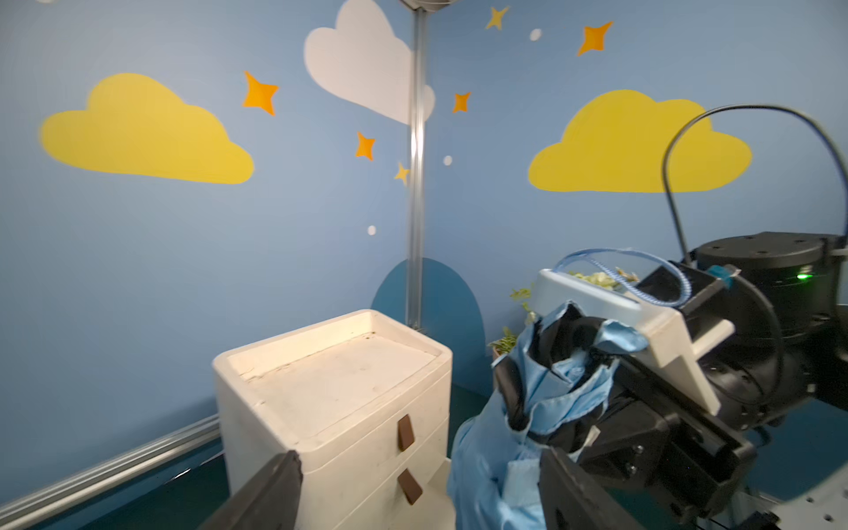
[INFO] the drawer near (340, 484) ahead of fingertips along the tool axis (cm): 11.5
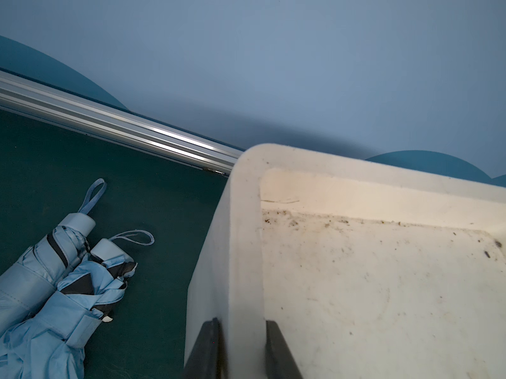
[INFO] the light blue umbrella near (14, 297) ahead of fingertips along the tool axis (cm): 10.0
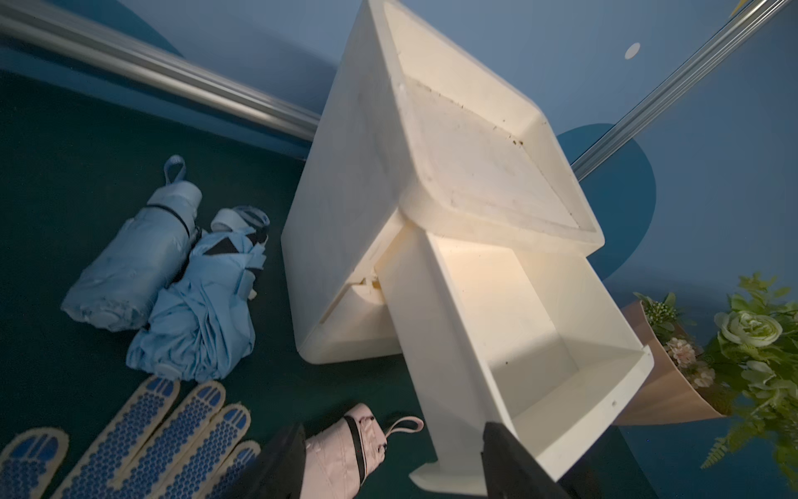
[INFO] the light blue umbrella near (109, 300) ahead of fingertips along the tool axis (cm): 12.1
